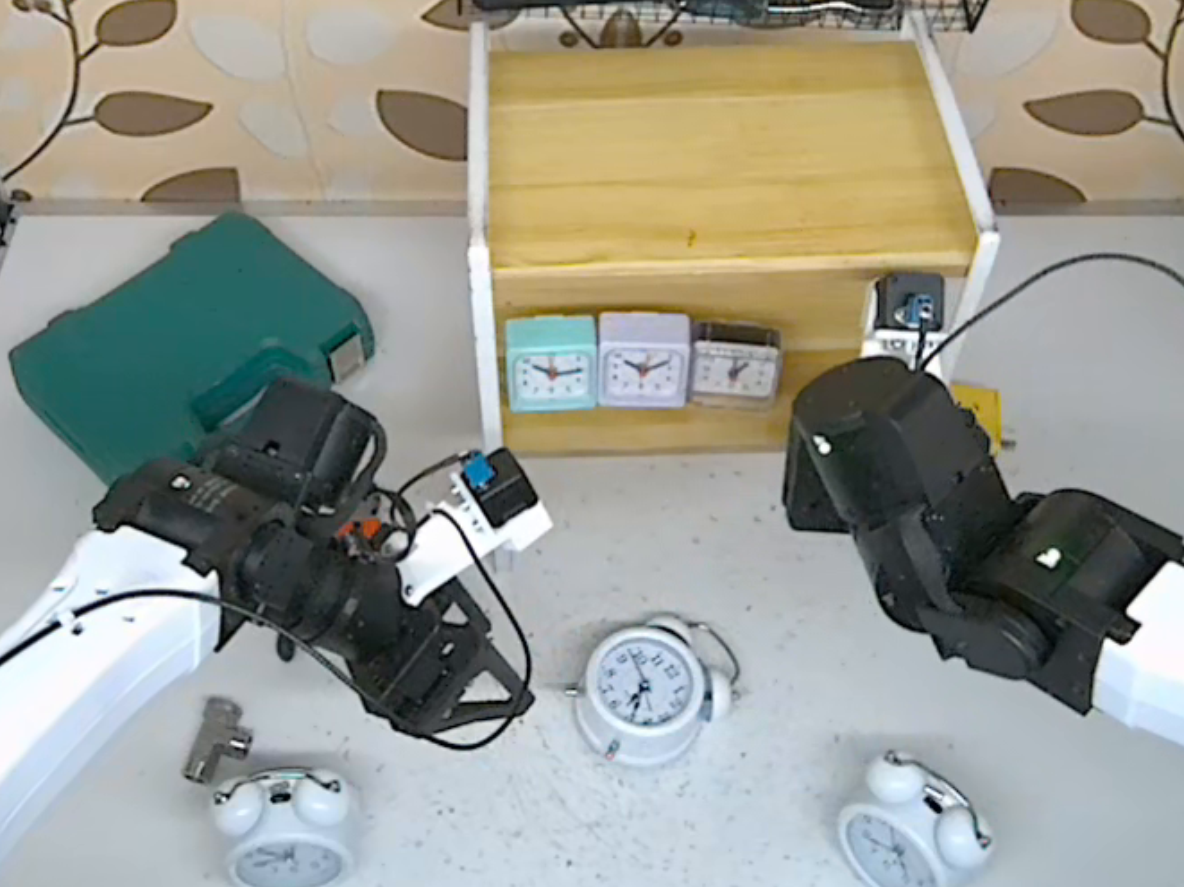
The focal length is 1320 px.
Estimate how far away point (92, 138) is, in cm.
120.3
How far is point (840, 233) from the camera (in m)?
0.760
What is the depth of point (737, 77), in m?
0.838
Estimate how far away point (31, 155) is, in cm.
122.6
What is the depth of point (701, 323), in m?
0.861
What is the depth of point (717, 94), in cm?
83.4
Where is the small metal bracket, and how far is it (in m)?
(219, 755), 0.895 m
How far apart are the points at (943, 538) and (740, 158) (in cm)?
30.2
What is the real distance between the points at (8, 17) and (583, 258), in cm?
63.8
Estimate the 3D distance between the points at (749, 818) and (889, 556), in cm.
34.9
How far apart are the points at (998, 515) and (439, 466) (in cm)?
28.3
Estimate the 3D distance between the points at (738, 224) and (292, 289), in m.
0.496
